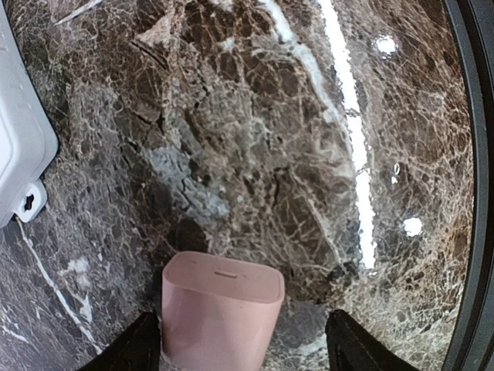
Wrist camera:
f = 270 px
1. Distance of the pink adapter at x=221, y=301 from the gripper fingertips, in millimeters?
24 millimeters
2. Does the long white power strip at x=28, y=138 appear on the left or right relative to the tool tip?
left
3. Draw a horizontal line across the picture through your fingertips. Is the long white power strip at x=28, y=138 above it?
yes
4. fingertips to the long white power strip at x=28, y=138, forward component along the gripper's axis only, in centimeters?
2.0 centimeters
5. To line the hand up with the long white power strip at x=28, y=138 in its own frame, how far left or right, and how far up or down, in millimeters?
89 millimeters to the left; 71 millimeters up
